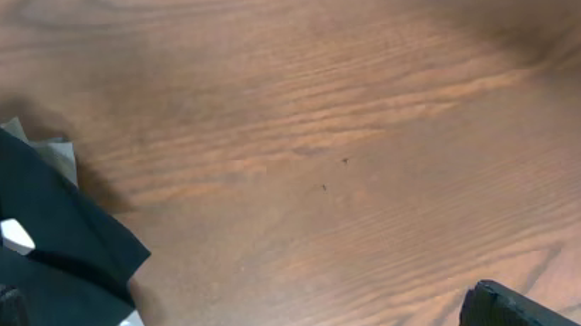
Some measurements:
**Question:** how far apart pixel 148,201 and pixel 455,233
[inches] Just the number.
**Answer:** 12.5

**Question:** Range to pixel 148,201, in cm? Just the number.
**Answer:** 44.0

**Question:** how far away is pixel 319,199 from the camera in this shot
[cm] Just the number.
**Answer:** 47.9

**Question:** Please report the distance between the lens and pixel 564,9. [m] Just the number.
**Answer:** 0.626

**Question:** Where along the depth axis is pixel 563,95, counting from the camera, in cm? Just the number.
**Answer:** 58.3

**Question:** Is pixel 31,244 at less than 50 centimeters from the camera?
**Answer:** yep

